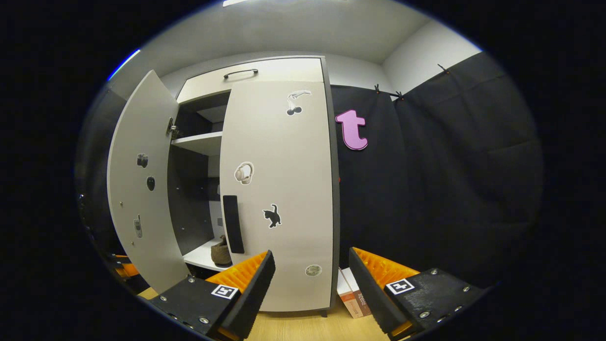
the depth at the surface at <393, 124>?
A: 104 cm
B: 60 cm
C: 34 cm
A: 104 cm
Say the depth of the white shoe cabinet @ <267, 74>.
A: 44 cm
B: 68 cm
A: 44 cm
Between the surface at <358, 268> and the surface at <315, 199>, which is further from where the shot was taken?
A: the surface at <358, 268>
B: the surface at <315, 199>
B: the surface at <315, 199>
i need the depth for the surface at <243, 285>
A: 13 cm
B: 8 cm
B: 8 cm
